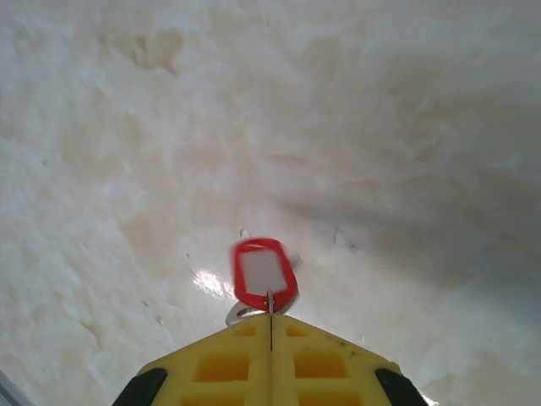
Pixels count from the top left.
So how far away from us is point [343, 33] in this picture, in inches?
About 6.4 inches.
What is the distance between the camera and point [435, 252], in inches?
Its depth is about 5.7 inches.
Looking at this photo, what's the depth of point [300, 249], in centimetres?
The camera is 16.9 centimetres from point [300, 249].
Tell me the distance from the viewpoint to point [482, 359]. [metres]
About 0.137 metres from the camera.
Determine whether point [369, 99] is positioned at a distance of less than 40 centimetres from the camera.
yes
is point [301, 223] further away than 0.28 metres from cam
no
